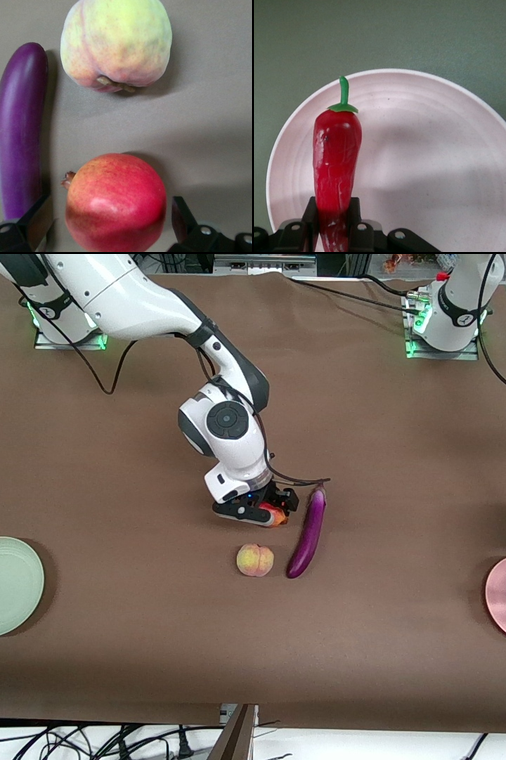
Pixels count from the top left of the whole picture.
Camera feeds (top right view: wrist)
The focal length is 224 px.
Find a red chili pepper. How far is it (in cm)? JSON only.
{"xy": [336, 157], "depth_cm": 12.7}
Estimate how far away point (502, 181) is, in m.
0.153
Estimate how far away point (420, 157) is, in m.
0.170
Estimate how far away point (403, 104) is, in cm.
16.7
